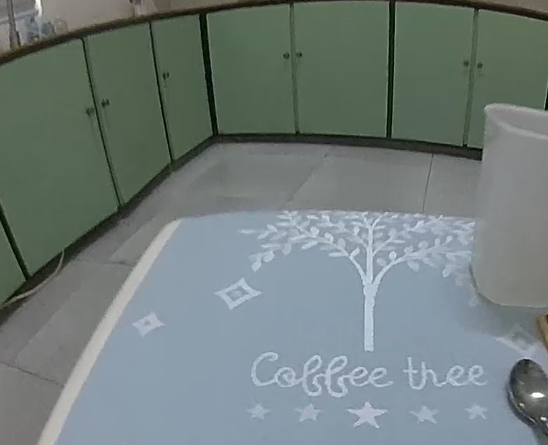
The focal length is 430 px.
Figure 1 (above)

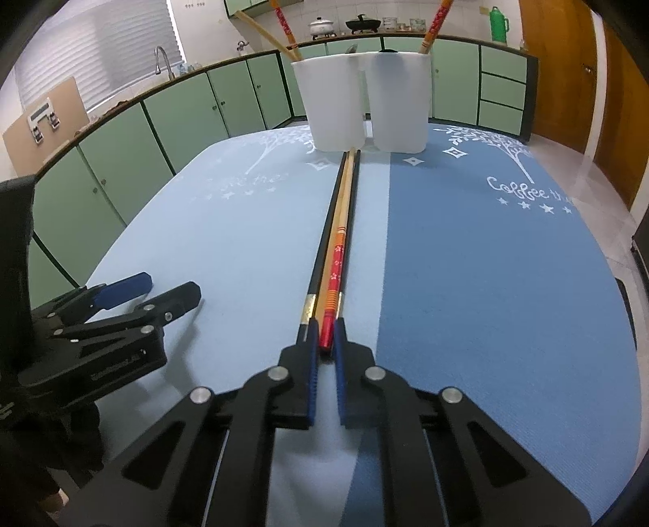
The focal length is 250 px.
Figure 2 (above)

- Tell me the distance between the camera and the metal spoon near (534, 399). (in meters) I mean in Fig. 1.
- 0.18 metres
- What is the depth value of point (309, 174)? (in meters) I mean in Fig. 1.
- 1.84 metres
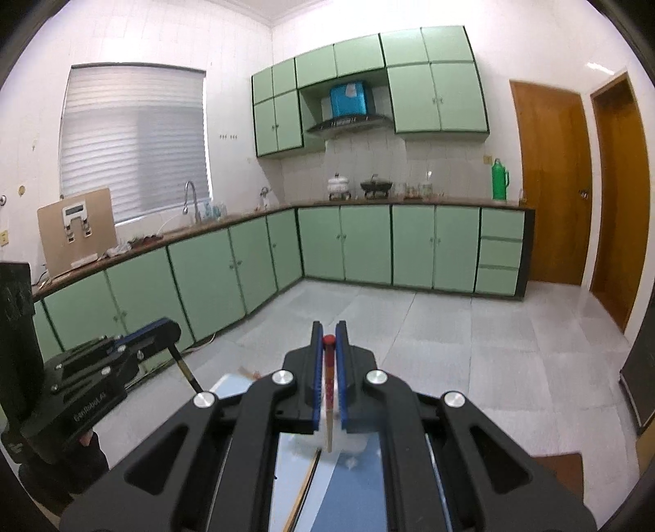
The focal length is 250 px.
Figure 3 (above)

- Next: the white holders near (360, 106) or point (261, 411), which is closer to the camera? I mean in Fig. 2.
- Point (261, 411)
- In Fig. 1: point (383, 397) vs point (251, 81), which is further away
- Point (251, 81)
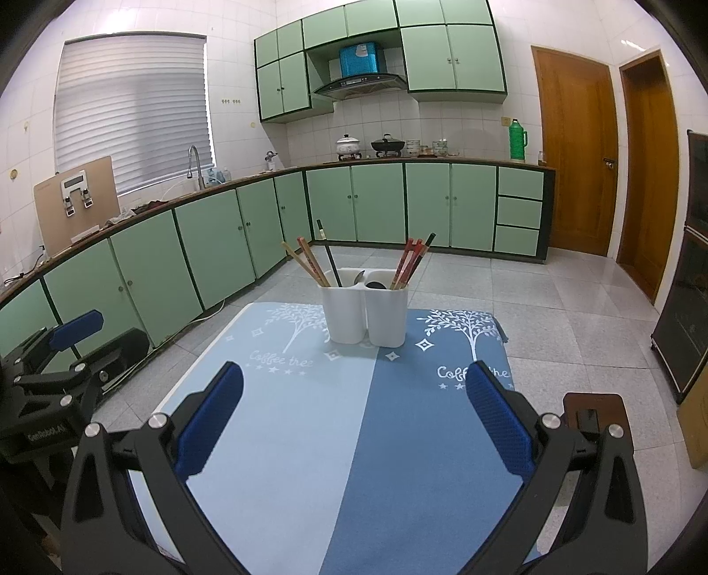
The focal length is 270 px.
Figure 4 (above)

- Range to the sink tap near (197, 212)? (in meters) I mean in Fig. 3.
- 1.85 metres
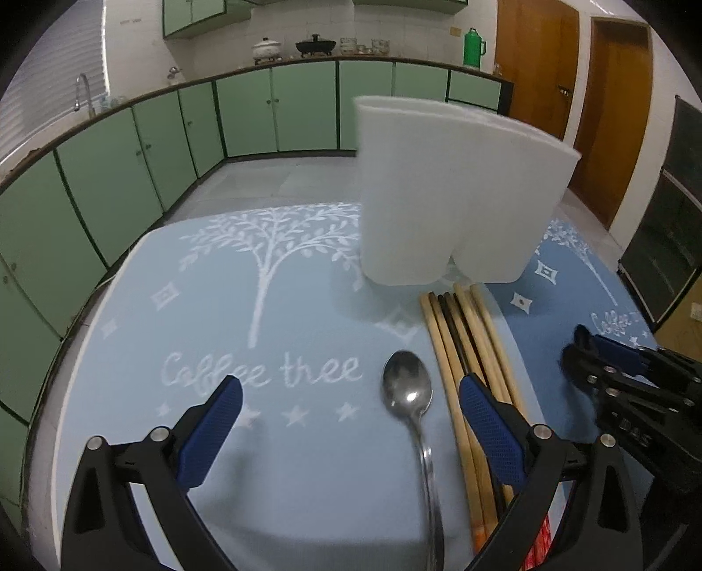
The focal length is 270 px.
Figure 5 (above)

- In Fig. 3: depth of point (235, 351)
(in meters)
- 1.51 metres
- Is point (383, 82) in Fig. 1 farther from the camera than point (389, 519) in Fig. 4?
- Yes
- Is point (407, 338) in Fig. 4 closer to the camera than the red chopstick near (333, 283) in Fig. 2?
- No
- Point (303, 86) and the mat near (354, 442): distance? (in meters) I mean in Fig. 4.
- 2.71 metres
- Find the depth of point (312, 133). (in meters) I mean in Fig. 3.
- 2.23 metres
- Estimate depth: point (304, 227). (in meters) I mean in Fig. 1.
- 0.36 metres
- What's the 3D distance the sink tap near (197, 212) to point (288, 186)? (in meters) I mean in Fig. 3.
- 1.39 metres
